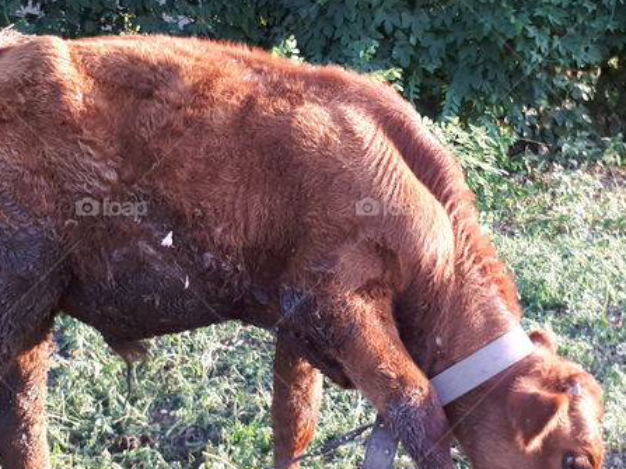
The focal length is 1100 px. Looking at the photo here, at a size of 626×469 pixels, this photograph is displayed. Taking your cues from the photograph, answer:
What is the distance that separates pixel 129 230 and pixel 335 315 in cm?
76

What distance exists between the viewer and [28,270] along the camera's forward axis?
12.3ft

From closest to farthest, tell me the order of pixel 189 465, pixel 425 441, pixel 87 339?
1. pixel 425 441
2. pixel 189 465
3. pixel 87 339

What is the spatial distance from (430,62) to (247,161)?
219 inches

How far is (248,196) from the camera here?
364 cm

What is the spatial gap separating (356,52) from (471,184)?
4.49 ft

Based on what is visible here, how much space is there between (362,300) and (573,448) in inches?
33.5

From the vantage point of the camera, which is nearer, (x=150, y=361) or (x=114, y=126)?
(x=114, y=126)

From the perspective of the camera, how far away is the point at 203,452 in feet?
16.1

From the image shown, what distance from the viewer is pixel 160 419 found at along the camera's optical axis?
5382 millimetres

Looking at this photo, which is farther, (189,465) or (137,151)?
(189,465)

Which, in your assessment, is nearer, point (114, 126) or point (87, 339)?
point (114, 126)

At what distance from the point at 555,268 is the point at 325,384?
6.21ft

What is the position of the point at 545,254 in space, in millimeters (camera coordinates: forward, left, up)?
(7054, -1508, -127)

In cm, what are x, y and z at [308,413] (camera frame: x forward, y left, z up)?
(444, 2, -73)

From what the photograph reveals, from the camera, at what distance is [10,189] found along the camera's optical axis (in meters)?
3.69

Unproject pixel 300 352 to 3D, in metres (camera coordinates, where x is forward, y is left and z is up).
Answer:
(3.84, 0.04, -0.41)

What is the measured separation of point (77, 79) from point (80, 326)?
2703mm

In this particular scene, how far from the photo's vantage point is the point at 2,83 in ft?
12.2

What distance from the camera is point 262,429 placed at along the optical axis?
5103 mm

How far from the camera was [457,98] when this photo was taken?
29.0 ft

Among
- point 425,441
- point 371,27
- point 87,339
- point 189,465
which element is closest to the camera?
point 425,441

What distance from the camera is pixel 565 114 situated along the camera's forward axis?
31.4 ft
